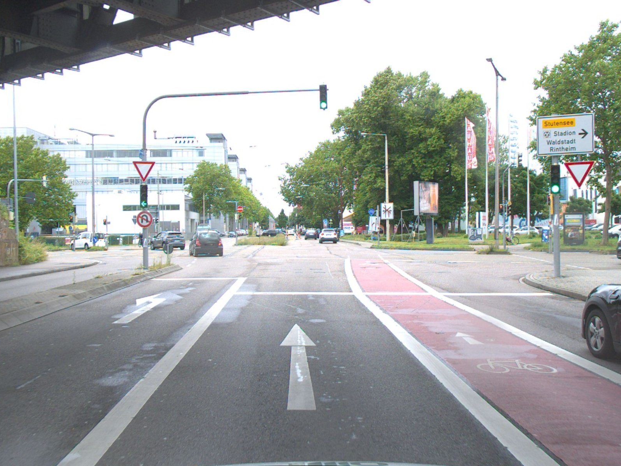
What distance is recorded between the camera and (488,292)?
1564cm

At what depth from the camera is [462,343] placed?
8922 millimetres

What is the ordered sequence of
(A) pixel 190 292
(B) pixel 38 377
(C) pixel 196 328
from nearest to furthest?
(B) pixel 38 377 < (C) pixel 196 328 < (A) pixel 190 292

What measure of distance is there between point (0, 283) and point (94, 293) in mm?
8673

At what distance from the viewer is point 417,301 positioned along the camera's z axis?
14.0 m

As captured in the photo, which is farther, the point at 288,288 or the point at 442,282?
the point at 442,282

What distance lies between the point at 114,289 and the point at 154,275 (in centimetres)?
488

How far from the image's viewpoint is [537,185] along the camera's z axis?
7421cm

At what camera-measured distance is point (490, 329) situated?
1012 centimetres

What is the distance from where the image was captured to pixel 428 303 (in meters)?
13.6

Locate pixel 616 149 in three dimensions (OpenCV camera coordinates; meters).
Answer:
(18.37, -4.78, 37.69)

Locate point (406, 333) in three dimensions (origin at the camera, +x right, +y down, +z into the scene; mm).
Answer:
(1471, 1472, 9659)

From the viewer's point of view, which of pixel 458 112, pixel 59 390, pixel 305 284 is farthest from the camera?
pixel 458 112

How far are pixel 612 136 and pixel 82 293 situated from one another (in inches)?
1355

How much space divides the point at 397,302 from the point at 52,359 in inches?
306

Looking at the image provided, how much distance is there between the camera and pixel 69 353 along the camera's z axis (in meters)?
8.12

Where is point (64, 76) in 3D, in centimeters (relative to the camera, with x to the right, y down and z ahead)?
(-579, -351, 1468)

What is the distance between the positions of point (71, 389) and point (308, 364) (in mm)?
2650

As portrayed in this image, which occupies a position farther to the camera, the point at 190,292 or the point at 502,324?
the point at 190,292

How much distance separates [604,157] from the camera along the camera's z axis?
41.8 m

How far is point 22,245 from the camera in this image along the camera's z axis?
100ft

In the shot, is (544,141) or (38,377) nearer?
(38,377)

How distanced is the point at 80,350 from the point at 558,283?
12817 millimetres
